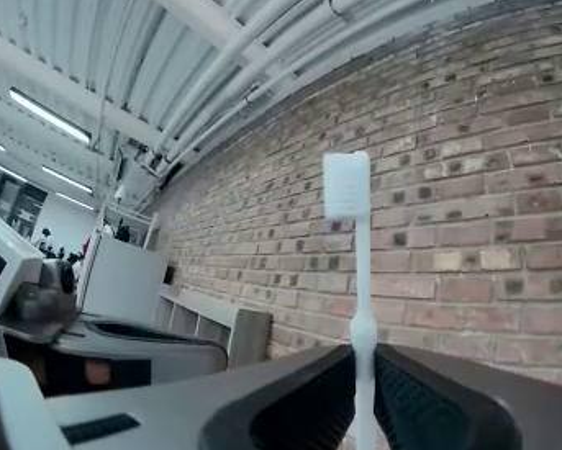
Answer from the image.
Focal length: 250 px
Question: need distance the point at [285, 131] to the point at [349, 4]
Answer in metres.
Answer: around 0.656 metres

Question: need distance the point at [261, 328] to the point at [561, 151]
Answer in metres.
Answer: around 0.936 metres

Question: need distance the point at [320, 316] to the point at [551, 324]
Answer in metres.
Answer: around 0.543 metres

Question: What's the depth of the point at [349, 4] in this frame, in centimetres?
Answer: around 78.7 centimetres

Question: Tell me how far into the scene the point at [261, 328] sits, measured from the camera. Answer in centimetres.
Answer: around 78.2 centimetres

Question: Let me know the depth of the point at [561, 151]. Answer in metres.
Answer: around 0.285 metres

